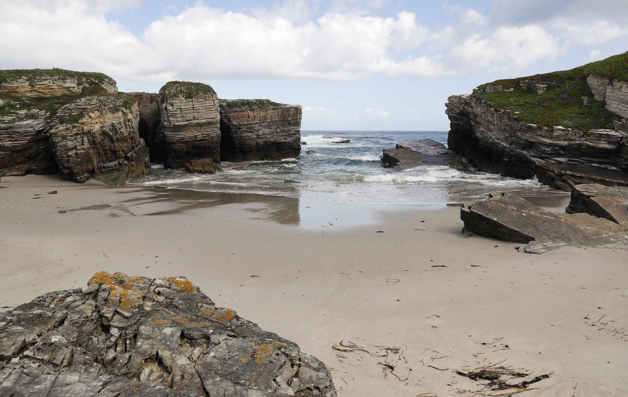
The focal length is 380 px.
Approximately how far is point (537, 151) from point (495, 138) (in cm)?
342

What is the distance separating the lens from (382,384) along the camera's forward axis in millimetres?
2949

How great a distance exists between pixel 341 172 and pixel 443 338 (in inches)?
814

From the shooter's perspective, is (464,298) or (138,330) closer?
(138,330)

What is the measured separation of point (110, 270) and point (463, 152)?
2573 cm

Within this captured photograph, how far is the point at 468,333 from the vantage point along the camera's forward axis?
3826 mm

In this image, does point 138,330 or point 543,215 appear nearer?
point 138,330

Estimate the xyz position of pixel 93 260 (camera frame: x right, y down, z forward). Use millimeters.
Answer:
(-3539, 1003, 6141)

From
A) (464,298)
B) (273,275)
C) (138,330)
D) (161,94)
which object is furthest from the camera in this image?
(161,94)

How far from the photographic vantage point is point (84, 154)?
52.3 feet

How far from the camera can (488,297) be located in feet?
15.3

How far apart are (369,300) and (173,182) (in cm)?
1536

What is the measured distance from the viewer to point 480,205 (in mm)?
8289

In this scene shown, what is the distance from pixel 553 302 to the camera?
14.6ft

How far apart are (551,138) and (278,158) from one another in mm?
17664

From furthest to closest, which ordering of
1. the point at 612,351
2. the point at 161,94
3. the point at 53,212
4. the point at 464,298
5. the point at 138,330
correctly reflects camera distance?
the point at 161,94
the point at 53,212
the point at 464,298
the point at 612,351
the point at 138,330

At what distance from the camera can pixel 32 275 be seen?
5.27 m

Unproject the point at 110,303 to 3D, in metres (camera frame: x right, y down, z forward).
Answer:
(-1.56, 0.80, 2.92)

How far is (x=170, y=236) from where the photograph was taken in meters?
8.01

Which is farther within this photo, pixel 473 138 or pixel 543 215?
pixel 473 138

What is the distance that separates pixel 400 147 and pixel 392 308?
26026mm

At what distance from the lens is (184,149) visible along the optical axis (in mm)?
22375

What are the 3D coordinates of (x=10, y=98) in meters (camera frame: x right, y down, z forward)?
(-12.90, -4.25, 16.28)
